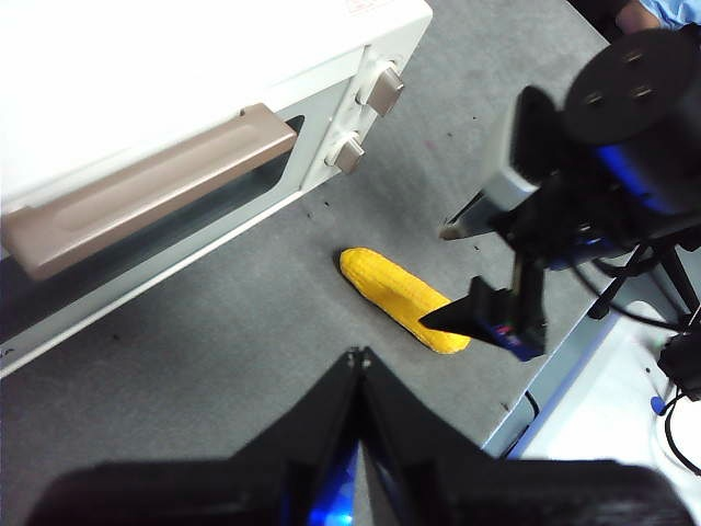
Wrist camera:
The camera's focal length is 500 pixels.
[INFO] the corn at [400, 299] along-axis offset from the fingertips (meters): 0.286
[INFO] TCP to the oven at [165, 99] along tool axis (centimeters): 12.8
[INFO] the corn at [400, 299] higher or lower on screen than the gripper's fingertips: higher
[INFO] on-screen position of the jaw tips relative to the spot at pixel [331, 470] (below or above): above
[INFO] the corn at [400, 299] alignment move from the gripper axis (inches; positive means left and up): (-1.4, -4.3)
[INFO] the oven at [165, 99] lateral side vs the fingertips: left
